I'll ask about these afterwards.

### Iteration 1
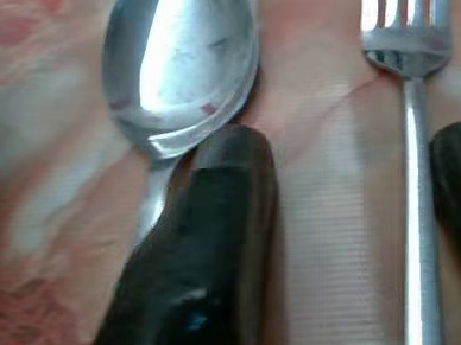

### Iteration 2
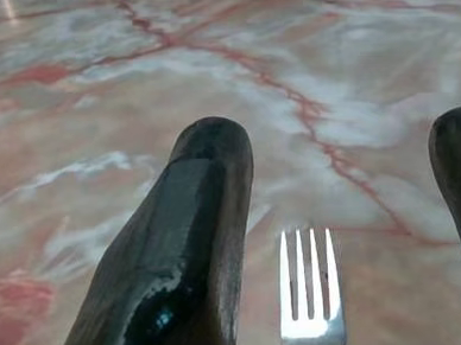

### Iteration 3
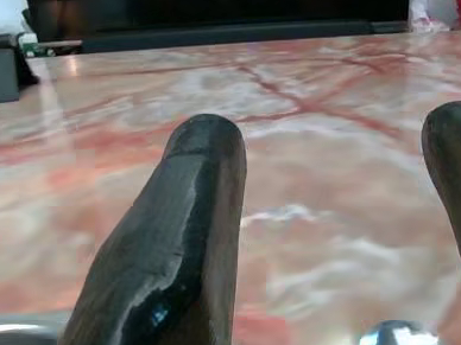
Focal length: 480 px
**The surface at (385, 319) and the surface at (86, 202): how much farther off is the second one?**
Something like 13.9 centimetres.

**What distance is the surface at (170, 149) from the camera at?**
Close to 8.8 centimetres.

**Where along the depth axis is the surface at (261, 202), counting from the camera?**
That's 33.6 centimetres.

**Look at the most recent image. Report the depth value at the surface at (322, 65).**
Looks like 62.7 centimetres.

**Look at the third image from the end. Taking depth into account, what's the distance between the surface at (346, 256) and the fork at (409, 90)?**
The distance is about 4.4 centimetres.

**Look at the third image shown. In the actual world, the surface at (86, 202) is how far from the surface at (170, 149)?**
approx 29.5 centimetres

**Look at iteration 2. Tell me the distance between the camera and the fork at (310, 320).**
About 17.8 centimetres from the camera.

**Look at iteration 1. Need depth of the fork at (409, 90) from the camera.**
Looks like 10.8 centimetres.

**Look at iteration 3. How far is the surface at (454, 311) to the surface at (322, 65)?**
Looks like 45.5 centimetres.

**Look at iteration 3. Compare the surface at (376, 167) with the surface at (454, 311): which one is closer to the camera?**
The surface at (454, 311) is the nearer one.

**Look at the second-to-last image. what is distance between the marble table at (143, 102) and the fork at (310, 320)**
Estimated: 23.5 centimetres.

